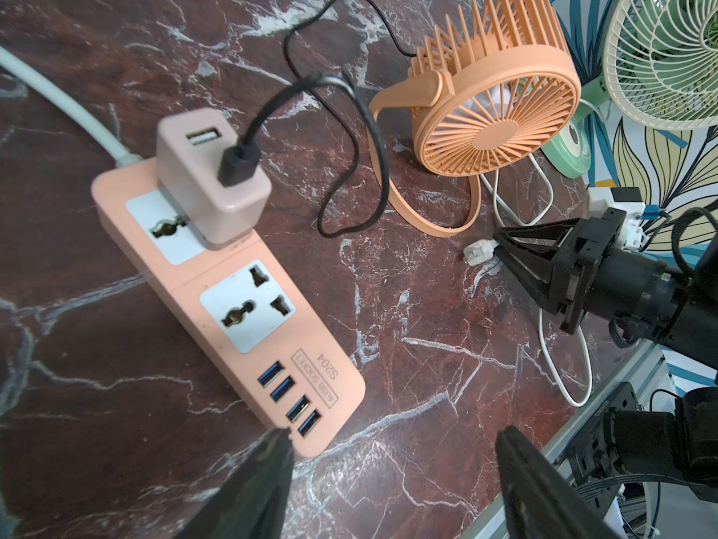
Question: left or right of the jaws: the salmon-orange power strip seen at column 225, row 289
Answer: left

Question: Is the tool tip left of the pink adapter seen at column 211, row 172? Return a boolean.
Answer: false

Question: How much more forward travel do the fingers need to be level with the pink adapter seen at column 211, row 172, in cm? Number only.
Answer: 5.7

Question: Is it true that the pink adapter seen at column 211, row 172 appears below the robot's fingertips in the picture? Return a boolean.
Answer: false

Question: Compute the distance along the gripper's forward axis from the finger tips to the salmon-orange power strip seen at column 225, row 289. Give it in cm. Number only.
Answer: 6.6

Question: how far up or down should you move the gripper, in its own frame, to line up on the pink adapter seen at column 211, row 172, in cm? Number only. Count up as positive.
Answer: 6.7

